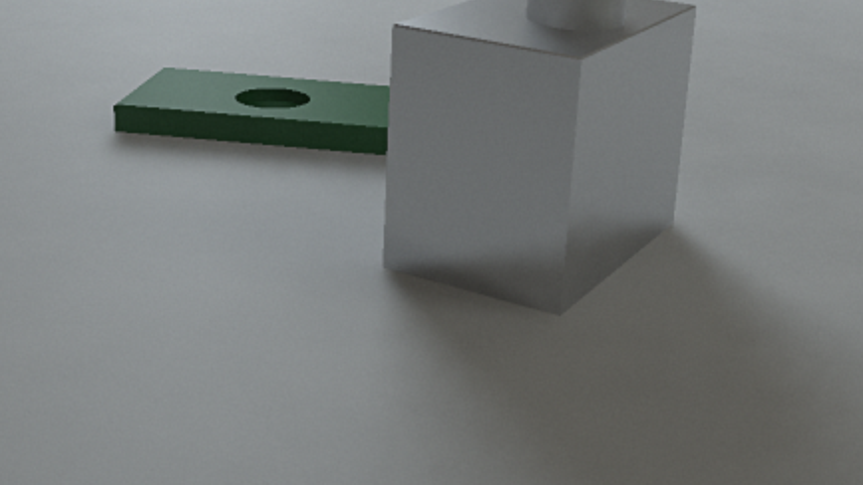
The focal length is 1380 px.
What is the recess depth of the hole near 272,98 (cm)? 0.4
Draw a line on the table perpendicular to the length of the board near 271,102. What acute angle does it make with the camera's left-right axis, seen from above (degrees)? 83
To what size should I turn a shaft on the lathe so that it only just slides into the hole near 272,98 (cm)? 2.4
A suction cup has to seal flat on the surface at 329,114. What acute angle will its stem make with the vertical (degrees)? 1
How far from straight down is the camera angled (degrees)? 68
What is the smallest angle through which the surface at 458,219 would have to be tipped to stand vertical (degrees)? 0
